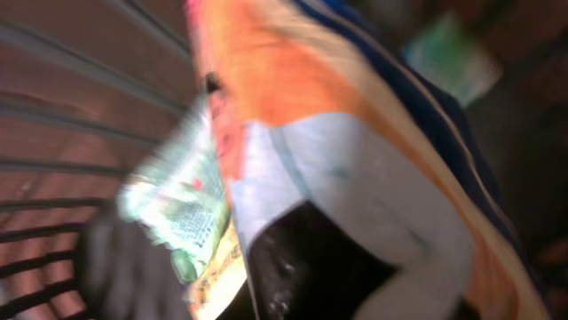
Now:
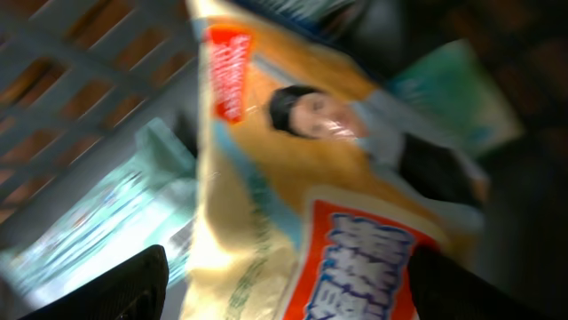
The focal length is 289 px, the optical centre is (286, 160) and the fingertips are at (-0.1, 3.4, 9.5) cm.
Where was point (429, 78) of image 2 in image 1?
[432, 49]
